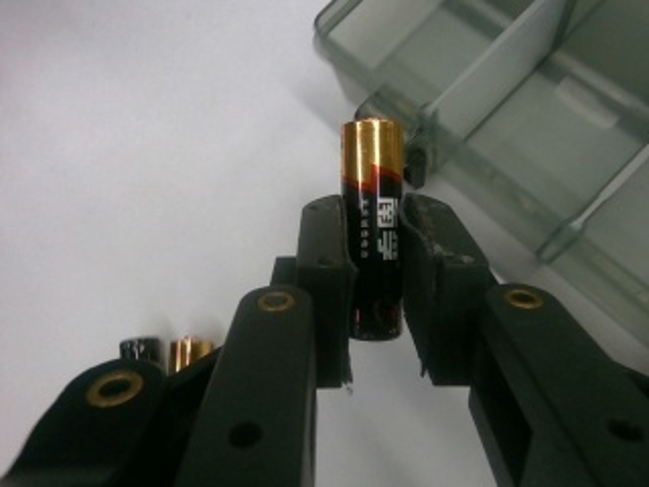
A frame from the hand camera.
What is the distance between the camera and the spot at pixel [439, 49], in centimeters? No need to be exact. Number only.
17

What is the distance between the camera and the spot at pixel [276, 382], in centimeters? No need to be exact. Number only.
6

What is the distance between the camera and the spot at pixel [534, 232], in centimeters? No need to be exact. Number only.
13

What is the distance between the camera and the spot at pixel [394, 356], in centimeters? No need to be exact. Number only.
15

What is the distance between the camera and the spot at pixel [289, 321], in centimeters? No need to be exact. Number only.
7

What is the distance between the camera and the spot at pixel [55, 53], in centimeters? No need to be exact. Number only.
22

